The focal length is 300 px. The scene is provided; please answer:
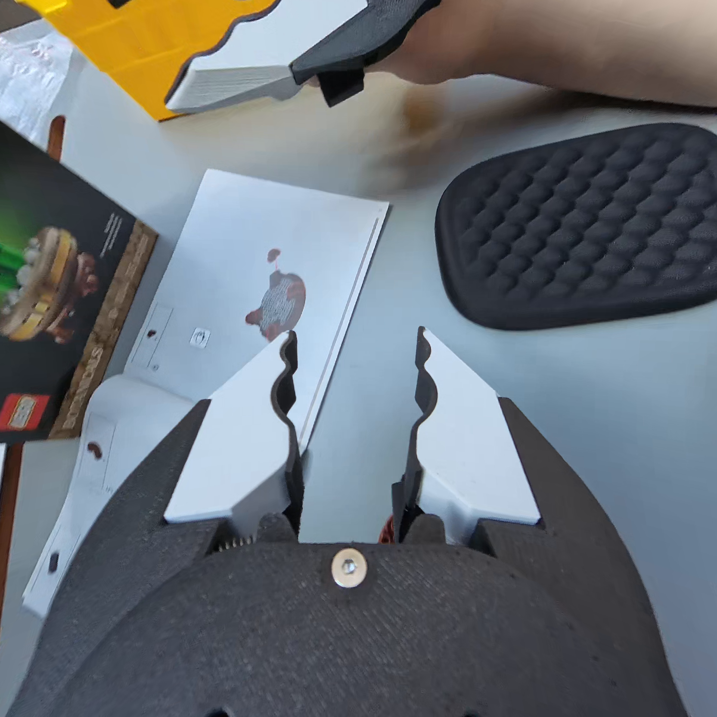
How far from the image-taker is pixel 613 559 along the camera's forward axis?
0.054m

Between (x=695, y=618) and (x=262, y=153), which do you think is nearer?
(x=695, y=618)

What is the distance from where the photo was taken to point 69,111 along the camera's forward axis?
32.7 cm

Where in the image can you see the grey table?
[504, 388]

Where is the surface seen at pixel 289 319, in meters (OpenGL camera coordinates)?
(-0.054, 0.031, -0.238)

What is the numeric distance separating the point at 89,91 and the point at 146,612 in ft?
1.653

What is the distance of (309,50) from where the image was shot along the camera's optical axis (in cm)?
13.2

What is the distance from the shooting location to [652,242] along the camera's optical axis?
183 millimetres

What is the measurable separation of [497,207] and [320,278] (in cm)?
13.6

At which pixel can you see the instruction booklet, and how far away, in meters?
[240,248], 0.257 meters

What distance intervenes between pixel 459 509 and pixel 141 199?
1.205ft

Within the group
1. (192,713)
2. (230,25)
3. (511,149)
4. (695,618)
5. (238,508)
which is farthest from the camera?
(511,149)

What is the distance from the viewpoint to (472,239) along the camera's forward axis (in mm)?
205

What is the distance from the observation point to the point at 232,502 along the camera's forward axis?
2.51 inches

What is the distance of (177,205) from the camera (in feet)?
0.911

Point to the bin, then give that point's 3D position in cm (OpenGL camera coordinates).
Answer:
[128, 46], at (-17.9, 24.3, -23.4)

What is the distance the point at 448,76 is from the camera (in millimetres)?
191

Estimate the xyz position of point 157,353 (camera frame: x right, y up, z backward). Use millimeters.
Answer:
(-169, 4, -253)

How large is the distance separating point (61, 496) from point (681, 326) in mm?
470
